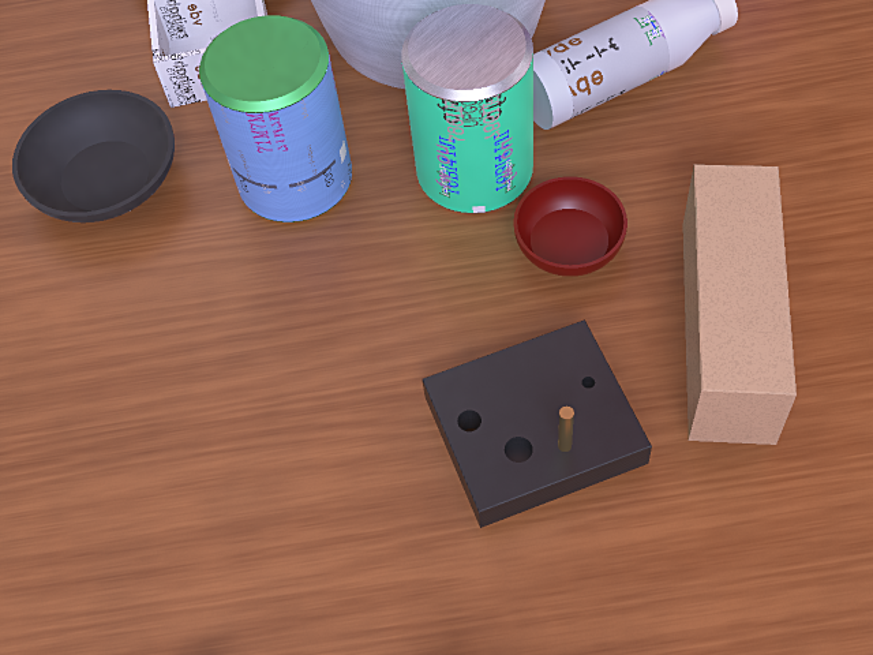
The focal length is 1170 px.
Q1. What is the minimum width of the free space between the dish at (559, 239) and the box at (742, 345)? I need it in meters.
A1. 0.035m

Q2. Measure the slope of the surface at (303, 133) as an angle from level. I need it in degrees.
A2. 90°

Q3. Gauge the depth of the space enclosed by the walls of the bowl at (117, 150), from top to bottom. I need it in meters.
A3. 0.025m

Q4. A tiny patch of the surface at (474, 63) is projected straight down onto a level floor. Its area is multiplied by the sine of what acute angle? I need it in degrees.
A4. 90°

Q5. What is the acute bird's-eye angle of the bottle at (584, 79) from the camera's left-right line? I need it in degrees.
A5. 29°

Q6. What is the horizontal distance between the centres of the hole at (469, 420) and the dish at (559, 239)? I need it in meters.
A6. 0.144m

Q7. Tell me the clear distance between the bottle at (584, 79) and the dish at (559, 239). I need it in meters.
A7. 0.045m

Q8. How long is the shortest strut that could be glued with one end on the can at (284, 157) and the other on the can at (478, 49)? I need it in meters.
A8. 0.041m

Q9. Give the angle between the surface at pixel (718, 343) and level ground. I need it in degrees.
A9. 0°

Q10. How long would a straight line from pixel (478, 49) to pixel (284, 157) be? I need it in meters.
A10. 0.127m

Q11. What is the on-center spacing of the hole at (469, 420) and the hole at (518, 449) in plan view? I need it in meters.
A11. 0.031m

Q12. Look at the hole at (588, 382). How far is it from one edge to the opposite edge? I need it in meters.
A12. 0.007m

